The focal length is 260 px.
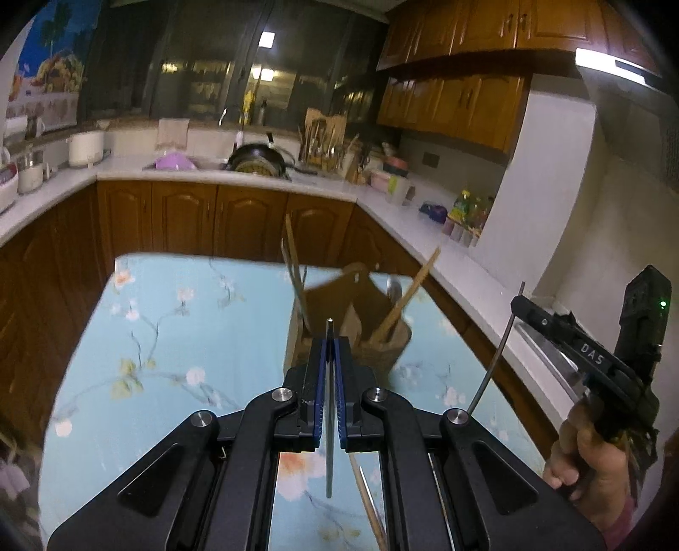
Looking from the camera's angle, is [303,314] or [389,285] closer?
[303,314]

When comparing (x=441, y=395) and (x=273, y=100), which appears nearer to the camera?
(x=441, y=395)

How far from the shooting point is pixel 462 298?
64.8 centimetres

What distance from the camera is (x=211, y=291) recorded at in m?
0.492

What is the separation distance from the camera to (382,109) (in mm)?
1610

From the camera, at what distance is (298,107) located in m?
1.582

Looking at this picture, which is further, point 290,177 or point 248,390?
point 290,177

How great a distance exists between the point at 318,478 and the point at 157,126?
1.968 m

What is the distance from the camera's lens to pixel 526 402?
1.350ft

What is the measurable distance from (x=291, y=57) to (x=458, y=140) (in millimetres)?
1311

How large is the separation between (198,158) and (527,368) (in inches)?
74.56

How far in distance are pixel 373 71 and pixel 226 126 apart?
3.930 ft

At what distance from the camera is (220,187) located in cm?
113.8

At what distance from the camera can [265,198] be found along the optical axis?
123.2cm

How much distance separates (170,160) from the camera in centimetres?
114.2

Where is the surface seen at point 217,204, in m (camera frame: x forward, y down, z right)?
(1.179, -0.369, -0.535)

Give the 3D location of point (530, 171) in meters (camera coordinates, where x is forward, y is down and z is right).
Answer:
(0.682, -0.393, 0.747)
